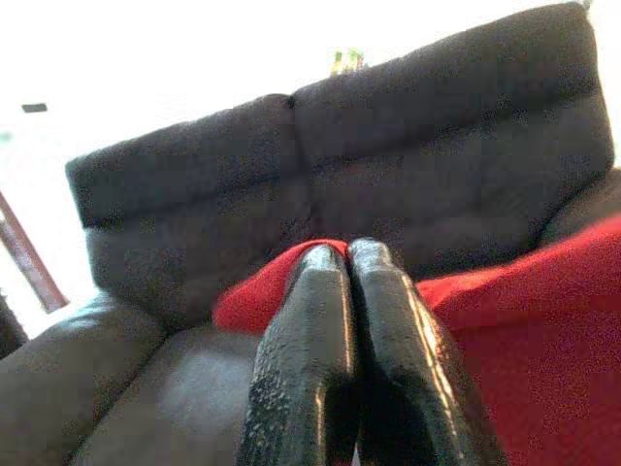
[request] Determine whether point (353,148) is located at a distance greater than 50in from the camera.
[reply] No.
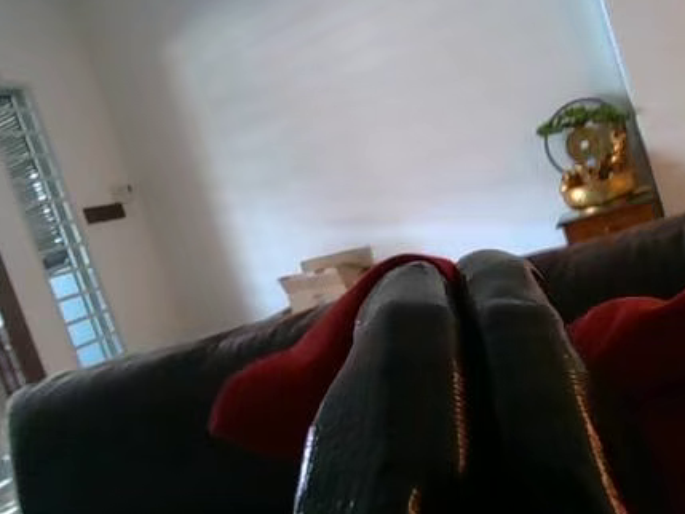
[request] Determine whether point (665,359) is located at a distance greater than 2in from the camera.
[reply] Yes.
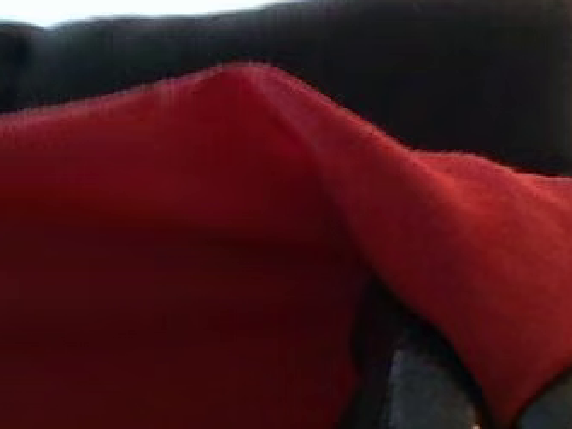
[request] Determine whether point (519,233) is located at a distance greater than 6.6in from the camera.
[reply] No.
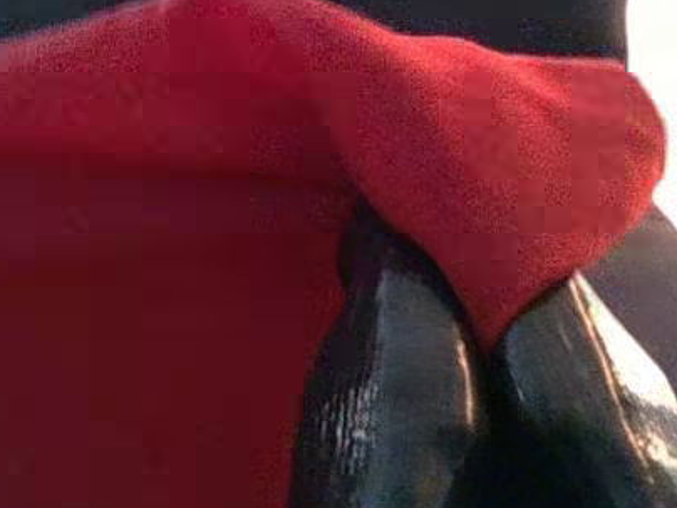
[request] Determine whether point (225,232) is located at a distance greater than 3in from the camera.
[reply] Yes.
